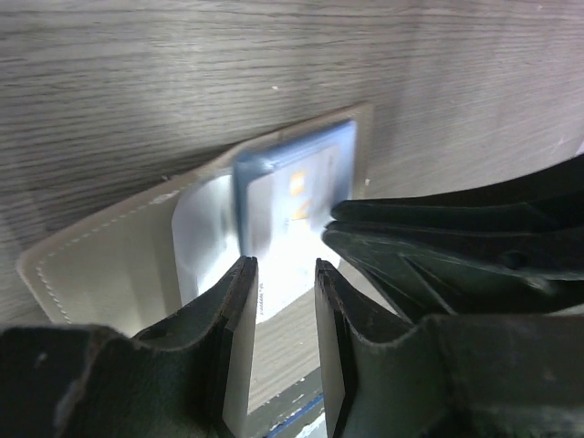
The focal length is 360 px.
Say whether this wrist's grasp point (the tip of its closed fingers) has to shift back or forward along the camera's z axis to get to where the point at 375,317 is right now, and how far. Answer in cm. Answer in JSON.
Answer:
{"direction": "back", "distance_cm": 6.7}

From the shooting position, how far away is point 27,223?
0.11m

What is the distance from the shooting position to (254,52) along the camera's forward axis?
0.414 ft

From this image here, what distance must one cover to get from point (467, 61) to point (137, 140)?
7.86 inches

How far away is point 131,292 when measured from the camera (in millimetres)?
138

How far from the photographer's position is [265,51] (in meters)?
0.13

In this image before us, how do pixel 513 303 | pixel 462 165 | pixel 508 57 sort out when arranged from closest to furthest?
1. pixel 513 303
2. pixel 508 57
3. pixel 462 165

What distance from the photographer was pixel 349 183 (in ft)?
0.62

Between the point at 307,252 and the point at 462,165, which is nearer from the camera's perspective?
the point at 307,252

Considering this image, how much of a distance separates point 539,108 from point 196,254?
14.23 inches

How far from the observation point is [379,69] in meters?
0.17

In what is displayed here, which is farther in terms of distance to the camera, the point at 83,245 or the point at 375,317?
the point at 83,245

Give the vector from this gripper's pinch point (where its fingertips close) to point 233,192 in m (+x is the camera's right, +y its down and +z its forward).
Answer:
(-0.020, -0.030, -0.007)

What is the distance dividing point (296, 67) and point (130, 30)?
63 millimetres

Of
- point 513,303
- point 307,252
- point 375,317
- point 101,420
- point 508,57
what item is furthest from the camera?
point 508,57

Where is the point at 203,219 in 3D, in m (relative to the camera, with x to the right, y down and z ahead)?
(-0.035, -0.001, 0.138)

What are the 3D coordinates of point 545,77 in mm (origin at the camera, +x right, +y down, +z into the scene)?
(220, -125, 309)

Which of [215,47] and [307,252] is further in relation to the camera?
[307,252]

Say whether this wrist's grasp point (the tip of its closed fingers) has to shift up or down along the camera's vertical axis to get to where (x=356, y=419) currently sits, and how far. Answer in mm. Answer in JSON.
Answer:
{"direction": "down", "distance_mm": 21}

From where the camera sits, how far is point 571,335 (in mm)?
34

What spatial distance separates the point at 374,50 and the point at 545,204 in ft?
0.33

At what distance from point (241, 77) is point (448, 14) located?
0.411 ft

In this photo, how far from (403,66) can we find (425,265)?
10.1cm

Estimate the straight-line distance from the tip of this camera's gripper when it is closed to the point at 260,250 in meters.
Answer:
0.01

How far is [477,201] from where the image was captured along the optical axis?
0.525 ft

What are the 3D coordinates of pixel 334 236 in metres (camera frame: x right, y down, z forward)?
(0.020, 0.007, 0.169)

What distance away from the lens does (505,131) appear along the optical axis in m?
0.31
